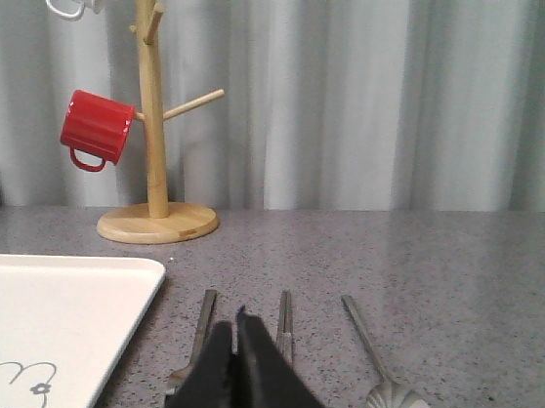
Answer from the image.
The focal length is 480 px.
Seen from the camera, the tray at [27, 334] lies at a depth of 35.1 centimeters.
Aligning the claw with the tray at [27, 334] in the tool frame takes 15.0 centimeters left and 12.8 centimeters down.
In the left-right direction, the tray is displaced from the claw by 15.0 centimeters left.
